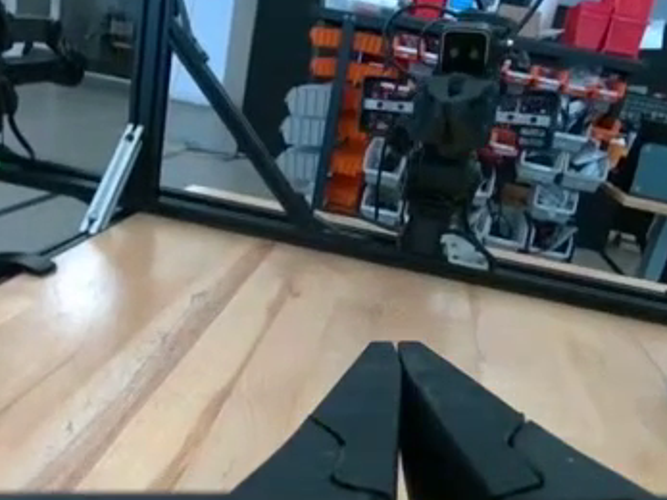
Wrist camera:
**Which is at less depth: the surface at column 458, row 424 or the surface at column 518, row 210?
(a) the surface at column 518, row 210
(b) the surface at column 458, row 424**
(b) the surface at column 458, row 424

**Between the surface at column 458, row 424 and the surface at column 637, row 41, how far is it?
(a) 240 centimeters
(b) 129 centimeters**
(a) 240 centimeters

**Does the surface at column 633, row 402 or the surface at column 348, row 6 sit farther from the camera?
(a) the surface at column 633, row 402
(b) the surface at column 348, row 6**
(b) the surface at column 348, row 6

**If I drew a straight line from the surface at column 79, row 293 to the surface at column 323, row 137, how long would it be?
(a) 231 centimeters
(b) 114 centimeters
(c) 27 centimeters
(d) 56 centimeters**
(a) 231 centimeters

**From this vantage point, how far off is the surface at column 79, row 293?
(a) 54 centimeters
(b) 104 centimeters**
(a) 54 centimeters

